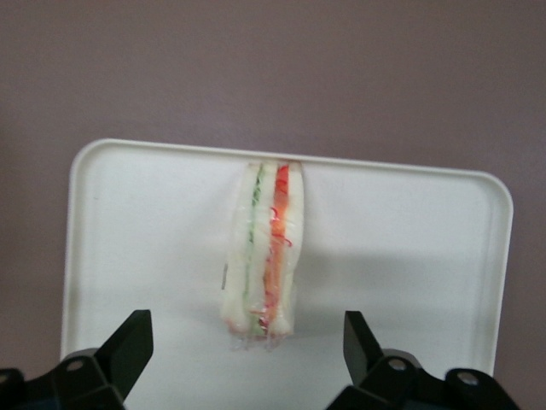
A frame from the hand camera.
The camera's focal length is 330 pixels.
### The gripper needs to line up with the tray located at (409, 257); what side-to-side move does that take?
Right 13.3 cm

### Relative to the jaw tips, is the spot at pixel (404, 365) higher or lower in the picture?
Lower

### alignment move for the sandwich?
Right 0.5 cm, then up 0.7 cm

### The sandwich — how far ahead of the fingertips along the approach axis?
Roughly 7.2 cm

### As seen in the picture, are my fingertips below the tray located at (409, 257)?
Yes

